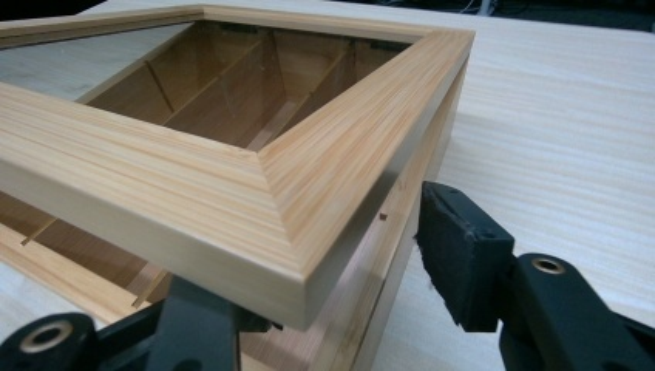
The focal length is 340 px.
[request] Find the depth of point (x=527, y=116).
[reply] The camera is separated from point (x=527, y=116) by 28.7 cm.
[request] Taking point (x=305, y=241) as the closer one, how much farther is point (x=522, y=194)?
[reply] How much farther point (x=522, y=194) is than point (x=305, y=241) from the camera: 17.6 cm.
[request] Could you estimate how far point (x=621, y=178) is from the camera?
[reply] Point (x=621, y=178) has a depth from the camera of 23.5 cm.
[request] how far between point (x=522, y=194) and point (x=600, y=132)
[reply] The straight-line distance between point (x=522, y=194) and point (x=600, y=132) is 10.2 cm.
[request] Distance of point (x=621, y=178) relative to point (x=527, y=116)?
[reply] The real-world distance between point (x=527, y=116) and point (x=621, y=178) is approximately 8.3 cm.
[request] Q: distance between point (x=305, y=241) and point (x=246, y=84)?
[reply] As the crow flies, point (x=305, y=241) to point (x=246, y=84) is 22.1 cm.
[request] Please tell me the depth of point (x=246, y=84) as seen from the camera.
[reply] Point (x=246, y=84) appears at a camera distance of 25.3 cm.
